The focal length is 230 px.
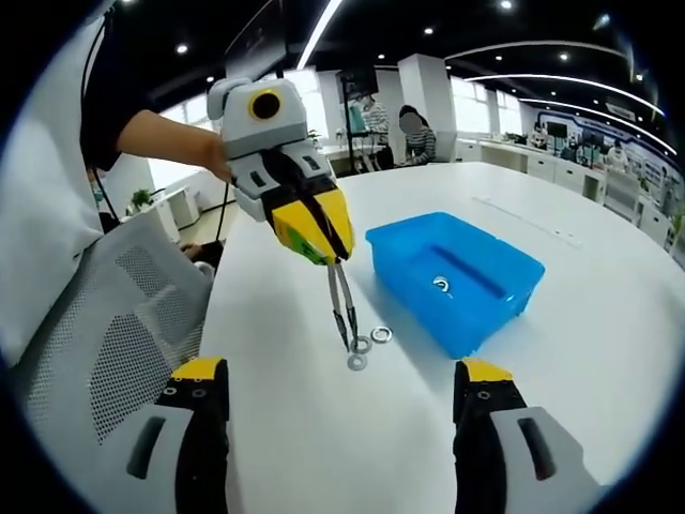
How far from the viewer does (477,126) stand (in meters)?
4.091

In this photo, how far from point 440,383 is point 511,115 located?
750.2cm

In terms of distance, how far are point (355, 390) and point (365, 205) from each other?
0.419 meters

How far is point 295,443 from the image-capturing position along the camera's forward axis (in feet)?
0.375

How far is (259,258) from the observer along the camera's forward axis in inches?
13.75

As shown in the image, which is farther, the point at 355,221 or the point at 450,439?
the point at 355,221

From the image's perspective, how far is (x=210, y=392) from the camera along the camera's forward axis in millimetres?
70

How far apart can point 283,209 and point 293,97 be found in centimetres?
10.5

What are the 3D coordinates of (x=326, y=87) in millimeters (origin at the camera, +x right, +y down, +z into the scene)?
(-329, -3428, 3470)

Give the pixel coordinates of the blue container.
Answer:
[482, 317]

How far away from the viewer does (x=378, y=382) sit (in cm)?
15.2

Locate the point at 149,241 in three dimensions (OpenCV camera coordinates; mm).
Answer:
(-267, -28, 224)

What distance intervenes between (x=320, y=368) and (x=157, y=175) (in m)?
5.168

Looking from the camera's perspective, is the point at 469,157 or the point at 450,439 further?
the point at 469,157

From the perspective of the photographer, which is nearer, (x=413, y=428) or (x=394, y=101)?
(x=413, y=428)

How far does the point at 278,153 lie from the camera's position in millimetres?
174

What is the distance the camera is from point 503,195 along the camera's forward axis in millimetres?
478

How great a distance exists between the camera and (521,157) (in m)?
2.466
